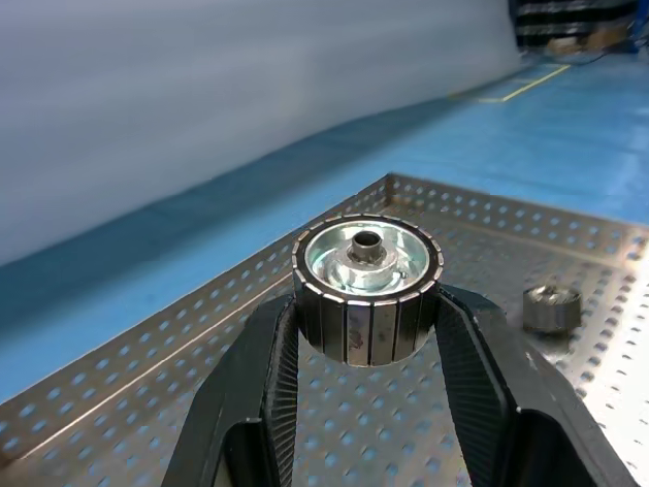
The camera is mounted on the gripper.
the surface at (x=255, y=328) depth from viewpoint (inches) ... 3.2
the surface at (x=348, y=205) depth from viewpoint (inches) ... 16.2
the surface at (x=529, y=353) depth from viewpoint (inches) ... 2.7
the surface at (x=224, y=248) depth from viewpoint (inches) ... 16.5
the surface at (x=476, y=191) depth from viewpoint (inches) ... 15.5
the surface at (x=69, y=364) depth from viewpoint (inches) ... 10.0
